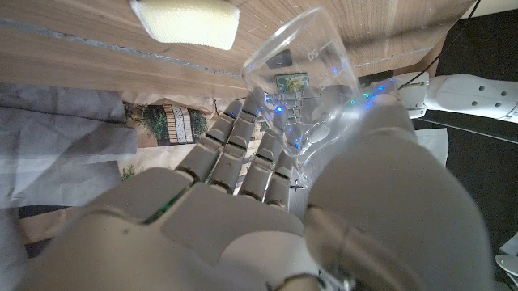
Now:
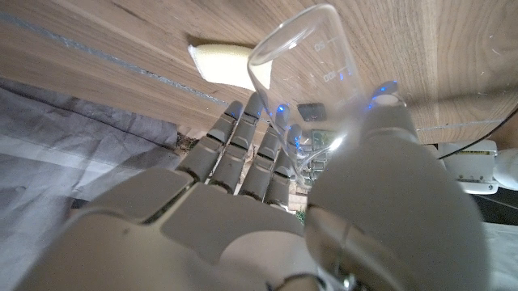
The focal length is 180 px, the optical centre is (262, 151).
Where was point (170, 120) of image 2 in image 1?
[108, 88]
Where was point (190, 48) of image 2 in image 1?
[134, 3]
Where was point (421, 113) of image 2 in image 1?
[374, 49]
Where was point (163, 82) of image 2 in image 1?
[92, 45]
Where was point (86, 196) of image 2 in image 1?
[34, 201]
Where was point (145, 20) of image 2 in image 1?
out of view
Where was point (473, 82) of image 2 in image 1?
[420, 18]
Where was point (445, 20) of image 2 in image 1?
out of view
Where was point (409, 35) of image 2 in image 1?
out of view
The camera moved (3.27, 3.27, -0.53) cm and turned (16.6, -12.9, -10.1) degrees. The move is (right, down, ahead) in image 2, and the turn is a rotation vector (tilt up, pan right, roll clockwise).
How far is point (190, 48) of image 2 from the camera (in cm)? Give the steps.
Same point in image 1: (134, 3)
Lens distortion: small, but non-square pixels can throw off triangulation
Depth ≈ 21.9 cm
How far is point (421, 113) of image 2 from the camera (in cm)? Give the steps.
Same point in image 1: (374, 49)
Lens distortion: small, but non-square pixels can throw off triangulation
Depth ≈ 40.7 cm
